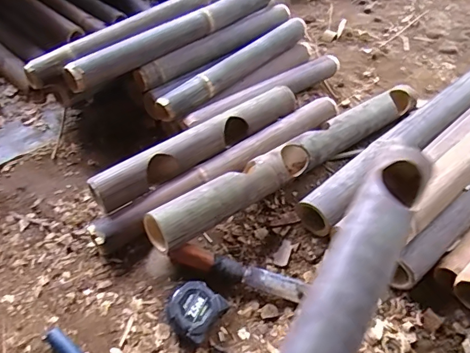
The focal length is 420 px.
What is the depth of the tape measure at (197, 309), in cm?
67.0
